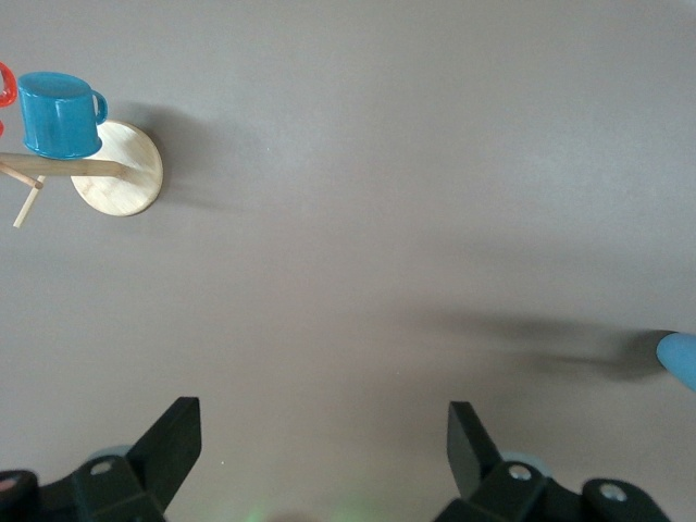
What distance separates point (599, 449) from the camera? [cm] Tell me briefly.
Looks like 65.0 centimeters.
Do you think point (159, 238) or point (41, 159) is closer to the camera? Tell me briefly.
point (41, 159)
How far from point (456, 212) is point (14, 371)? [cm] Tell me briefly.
Roughly 72.5 centimeters.
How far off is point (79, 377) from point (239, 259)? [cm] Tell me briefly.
About 32.9 centimeters apart.
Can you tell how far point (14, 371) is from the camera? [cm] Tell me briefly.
Looks like 66.2 centimeters.
